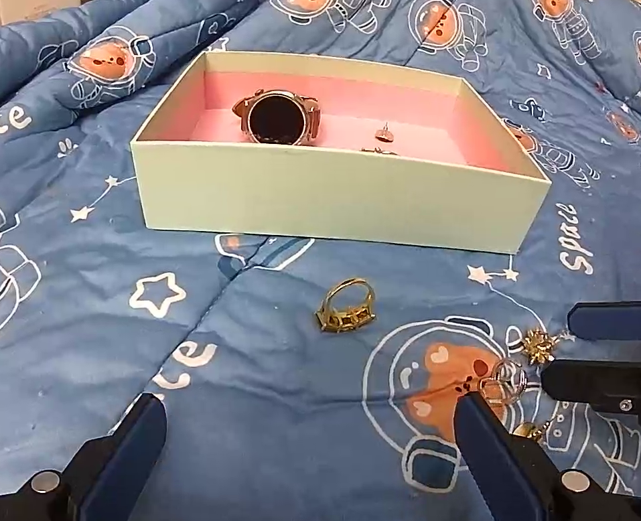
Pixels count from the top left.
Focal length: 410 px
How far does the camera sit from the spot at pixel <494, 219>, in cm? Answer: I'd say 19 centimetres.
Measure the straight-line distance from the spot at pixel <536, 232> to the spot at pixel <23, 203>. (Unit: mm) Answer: Roughly 296 millimetres.
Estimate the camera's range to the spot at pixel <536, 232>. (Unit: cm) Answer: The camera is 23 centimetres from the spot at pixel <536, 232>.
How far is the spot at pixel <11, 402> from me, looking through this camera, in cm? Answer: About 11 centimetres from the camera.
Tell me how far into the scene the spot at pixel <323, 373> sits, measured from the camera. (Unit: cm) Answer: That's 14 centimetres.
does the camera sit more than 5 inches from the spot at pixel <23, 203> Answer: Yes
